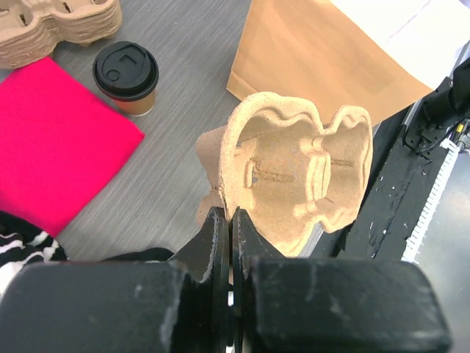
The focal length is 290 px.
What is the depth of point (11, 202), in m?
0.405
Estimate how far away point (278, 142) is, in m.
0.196
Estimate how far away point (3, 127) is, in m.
0.422
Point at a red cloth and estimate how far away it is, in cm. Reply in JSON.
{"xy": [66, 143], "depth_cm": 43.4}
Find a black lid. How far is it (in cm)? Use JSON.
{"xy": [125, 66], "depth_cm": 39.4}
